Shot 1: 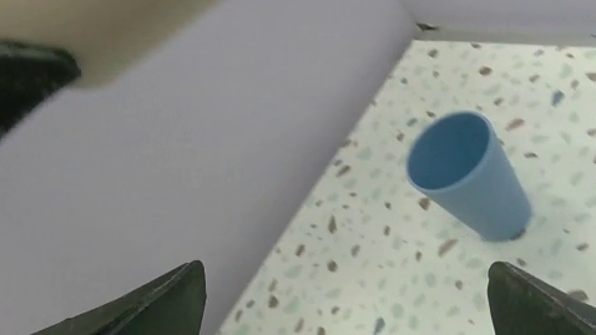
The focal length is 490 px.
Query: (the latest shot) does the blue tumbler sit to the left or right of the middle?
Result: right
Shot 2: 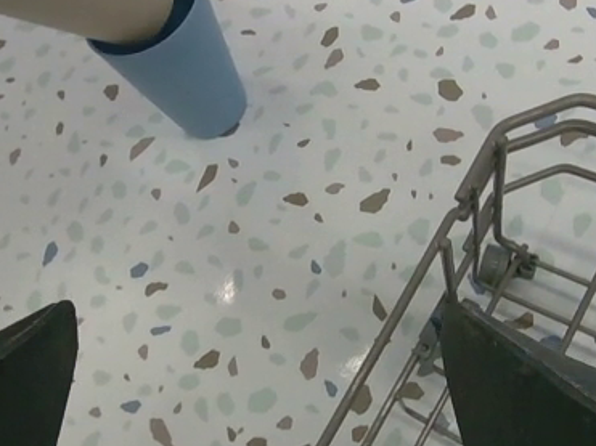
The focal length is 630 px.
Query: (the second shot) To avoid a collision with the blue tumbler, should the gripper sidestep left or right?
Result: right
